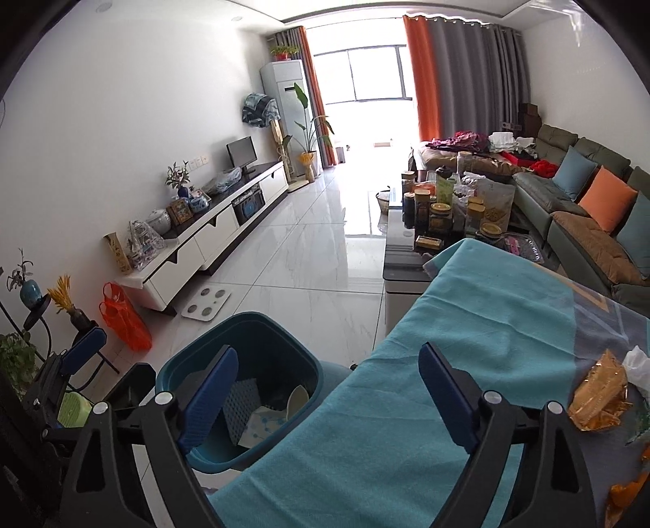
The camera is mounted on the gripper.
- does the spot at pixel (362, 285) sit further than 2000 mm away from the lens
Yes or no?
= No.
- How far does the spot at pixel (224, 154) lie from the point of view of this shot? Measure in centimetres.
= 216
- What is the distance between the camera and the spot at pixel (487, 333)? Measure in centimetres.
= 20
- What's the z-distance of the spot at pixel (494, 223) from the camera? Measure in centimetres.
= 82
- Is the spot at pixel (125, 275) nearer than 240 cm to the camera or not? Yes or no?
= Yes.
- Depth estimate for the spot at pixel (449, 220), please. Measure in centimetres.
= 87
